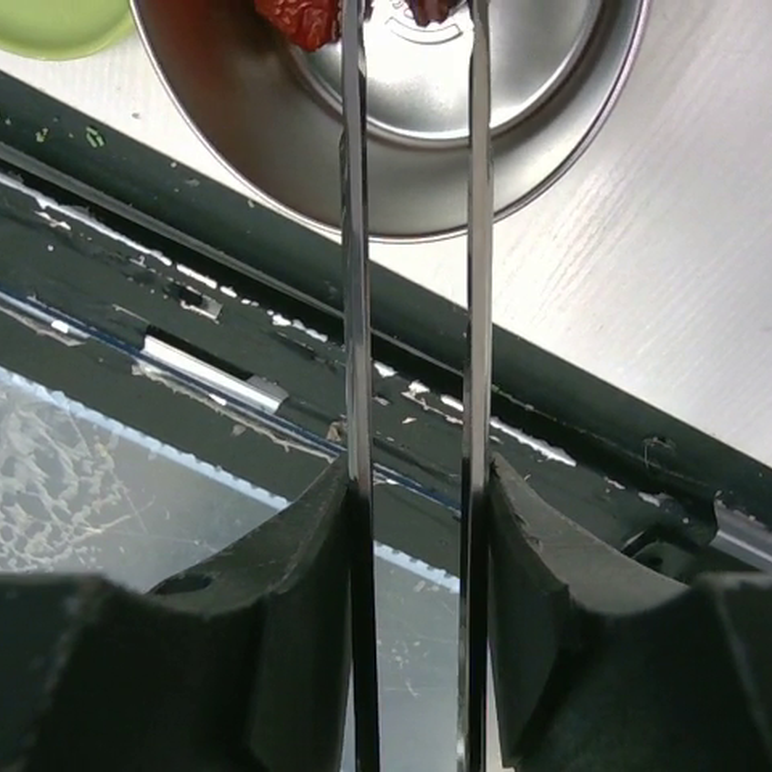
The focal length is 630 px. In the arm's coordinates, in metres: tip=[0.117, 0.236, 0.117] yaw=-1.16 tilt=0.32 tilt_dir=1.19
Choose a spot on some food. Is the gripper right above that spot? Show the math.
Food: at (311, 23)
Spot straight below the gripper: (488, 258)
Error right in the image ≈ -0.051 m
Error up in the image ≈ 0.079 m
Image right, in the arm's axes = (cos(yaw), sin(yaw)) = (cos(-1.16), sin(-1.16)) = (0.399, -0.917)
Image up, in the arm's axes = (-sin(yaw), cos(yaw)) = (0.917, 0.399)
Move = error right · image right + error up · image up = -0.051 · (0.399, -0.917) + 0.079 · (0.917, 0.399) = (0.052, 0.078) m
Target = tip + move = (0.117, 0.236) + (0.052, 0.078) = (0.169, 0.314) m
Distance to move = √(0.052² + 0.078²) = 0.094 m
Lined up (within 0.02 m)? 0.094 ≥ 0.02, so no
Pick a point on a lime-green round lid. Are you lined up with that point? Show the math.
Lime-green round lid: at (29, 28)
Spot straight below the gripper: (488, 258)
Error right in the image ≈ -0.153 m
Error up in the image ≈ 0.073 m
Image right, in the arm's axes = (cos(yaw), sin(yaw)) = (cos(-1.16), sin(-1.16)) = (0.399, -0.917)
Image up, in the arm's axes = (-sin(yaw), cos(yaw)) = (0.917, 0.399)
Move = error right · image right + error up · image up = -0.153 · (0.399, -0.917) + 0.073 · (0.917, 0.399) = (0.006, 0.169) m
Target = tip + move = (0.117, 0.236) + (0.006, 0.169) = (0.123, 0.405) m
Distance to move = √(0.006² + 0.169²) = 0.169 m
Lined up (within 0.02 m)? 0.169 ≥ 0.02, so no
